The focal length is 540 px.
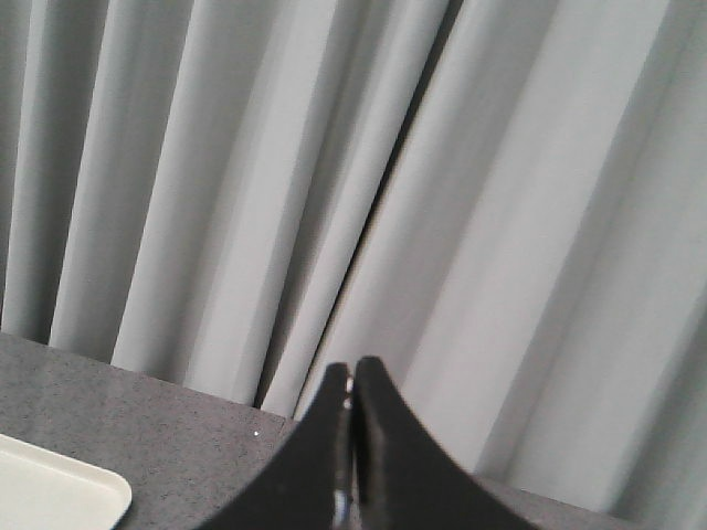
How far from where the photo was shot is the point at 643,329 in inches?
25.34

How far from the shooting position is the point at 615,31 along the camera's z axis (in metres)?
0.563

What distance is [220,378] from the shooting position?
688 mm

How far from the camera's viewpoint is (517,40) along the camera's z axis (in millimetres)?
593

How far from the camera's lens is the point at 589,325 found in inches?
26.39

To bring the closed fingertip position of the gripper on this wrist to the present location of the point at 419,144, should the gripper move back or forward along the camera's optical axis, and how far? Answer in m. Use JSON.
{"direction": "forward", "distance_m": 0.480}

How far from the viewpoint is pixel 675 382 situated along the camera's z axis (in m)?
0.656

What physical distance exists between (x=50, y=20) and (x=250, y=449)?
52.3 cm

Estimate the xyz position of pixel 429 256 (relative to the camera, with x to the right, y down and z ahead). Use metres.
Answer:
(0.096, 0.005, 0.659)

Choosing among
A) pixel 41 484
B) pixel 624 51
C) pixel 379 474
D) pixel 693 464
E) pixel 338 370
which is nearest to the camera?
pixel 379 474

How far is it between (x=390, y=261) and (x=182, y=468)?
0.308m

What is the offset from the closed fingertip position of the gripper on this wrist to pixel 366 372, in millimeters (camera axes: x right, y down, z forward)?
(0, -9, -12)

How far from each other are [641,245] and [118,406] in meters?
0.622

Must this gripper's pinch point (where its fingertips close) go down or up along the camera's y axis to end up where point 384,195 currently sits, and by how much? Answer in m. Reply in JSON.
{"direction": "up", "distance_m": 0.096}

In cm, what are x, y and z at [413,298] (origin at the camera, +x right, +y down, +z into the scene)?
(7.9, 5.8, 67.2)

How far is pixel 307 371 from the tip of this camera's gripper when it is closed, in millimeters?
576

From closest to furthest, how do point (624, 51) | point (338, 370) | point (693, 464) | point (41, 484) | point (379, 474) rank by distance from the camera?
point (379, 474) < point (338, 370) < point (41, 484) < point (624, 51) < point (693, 464)

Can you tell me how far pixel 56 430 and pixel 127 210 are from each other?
0.889 feet

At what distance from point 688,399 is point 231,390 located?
56.1cm

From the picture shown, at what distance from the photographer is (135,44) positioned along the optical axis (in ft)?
2.050

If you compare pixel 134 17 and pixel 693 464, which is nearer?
pixel 134 17

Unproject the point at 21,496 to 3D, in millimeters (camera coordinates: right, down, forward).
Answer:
(-272, 202, 453)

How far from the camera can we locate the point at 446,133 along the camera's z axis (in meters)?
0.597

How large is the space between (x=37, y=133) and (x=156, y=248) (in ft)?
0.622

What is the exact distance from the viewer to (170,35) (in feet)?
2.072

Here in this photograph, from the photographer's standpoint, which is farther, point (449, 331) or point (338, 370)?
point (449, 331)

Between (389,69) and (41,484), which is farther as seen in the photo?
(389,69)
